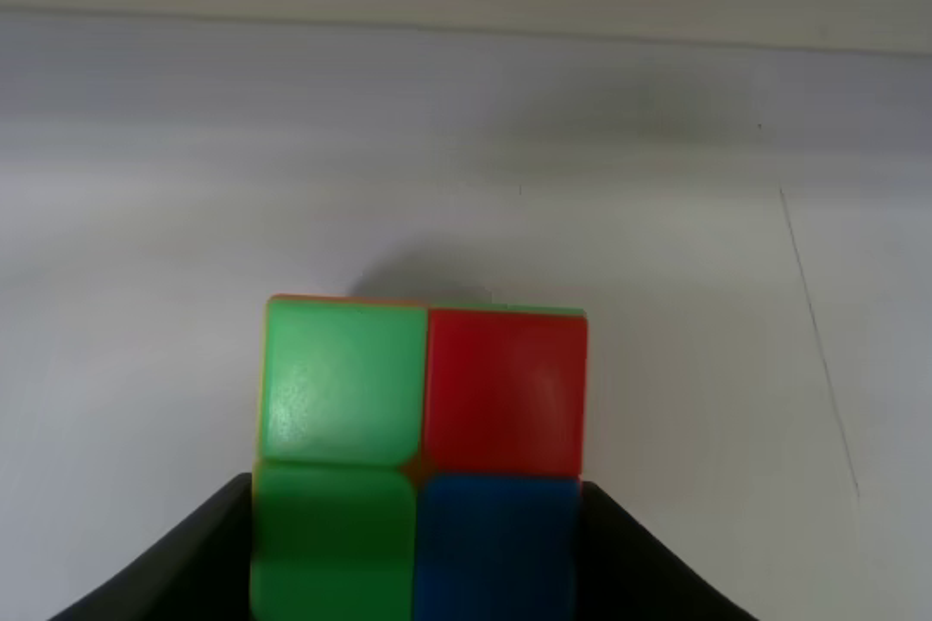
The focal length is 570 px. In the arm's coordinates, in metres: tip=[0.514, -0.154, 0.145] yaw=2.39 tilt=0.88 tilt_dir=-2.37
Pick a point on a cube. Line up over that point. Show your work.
Cube: pixel (418, 451)
Going straight down, the gripper lands at: (416, 489)
Offset right in the picture ≈ -0.001 m
Offset up in the picture ≈ 0.004 m
Picture right, in the arm's axes = (cos(yaw), sin(yaw)) = (cos(2.39), sin(2.39)) = (-0.731, 0.683)
Picture up, in the arm's axes = (-sin(yaw), cos(yaw)) = (-0.683, -0.731)
Move = offset right * picture right + offset up * picture up = -0.001 * (-0.731, 0.683) + 0.004 * (-0.683, -0.731) = (-0.002, -0.004) m
New position = tip + move = (0.514, -0.154) + (-0.002, -0.004) = (0.512, -0.158) m
Length of the move = sqrt((-0.002)^2 + (-0.004)^2) = 0.004 m
Lined up already (within 0.02 m)? 0.004 < 0.02, so yes
